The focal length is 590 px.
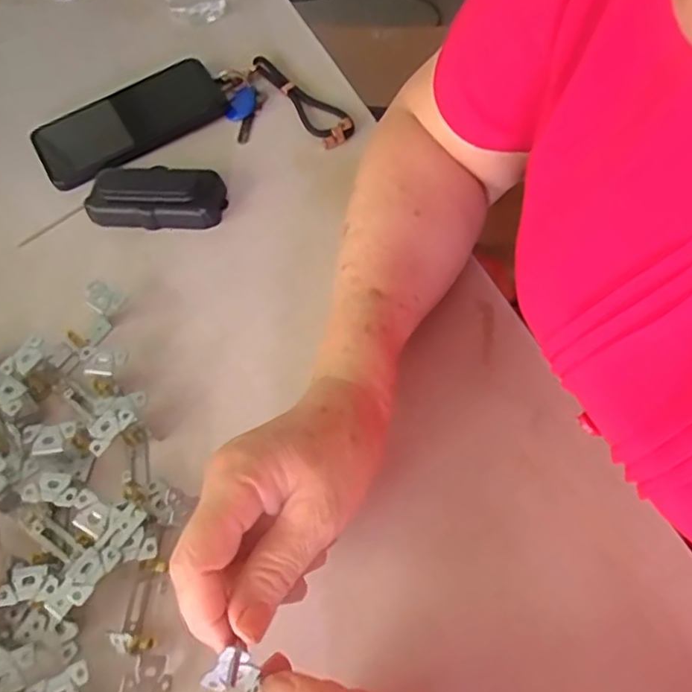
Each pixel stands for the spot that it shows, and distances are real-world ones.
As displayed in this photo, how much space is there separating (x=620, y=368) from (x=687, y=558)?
153 mm

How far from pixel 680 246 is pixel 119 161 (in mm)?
447

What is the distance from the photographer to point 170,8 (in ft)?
2.079

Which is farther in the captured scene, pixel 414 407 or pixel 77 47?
pixel 77 47

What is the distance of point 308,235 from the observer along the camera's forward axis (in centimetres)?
45.7

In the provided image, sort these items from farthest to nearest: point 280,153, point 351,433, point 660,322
1. point 280,153
2. point 351,433
3. point 660,322

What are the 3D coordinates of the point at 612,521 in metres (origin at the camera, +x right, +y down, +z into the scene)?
(0.157, 0.103, 0.340)

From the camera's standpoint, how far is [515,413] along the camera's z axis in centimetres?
37.3

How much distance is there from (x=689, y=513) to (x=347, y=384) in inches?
6.44

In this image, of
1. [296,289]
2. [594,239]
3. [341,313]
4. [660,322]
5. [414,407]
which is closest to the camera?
[660,322]

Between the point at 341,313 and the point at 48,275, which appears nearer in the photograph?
the point at 341,313

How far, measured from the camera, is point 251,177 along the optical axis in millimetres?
496

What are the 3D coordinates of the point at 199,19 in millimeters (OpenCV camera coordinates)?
(-152, -339, 617)

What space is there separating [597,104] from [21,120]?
1.666ft

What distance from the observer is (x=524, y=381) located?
38.4cm

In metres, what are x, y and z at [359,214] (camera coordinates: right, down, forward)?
(0.009, -0.084, 0.375)

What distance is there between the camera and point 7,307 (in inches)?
17.98

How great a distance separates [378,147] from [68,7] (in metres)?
0.485

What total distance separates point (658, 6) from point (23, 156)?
522mm

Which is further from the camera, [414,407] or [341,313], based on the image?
[414,407]

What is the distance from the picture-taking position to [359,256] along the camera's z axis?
35.9 centimetres

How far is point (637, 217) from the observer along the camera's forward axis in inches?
9.55

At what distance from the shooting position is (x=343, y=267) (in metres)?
0.362
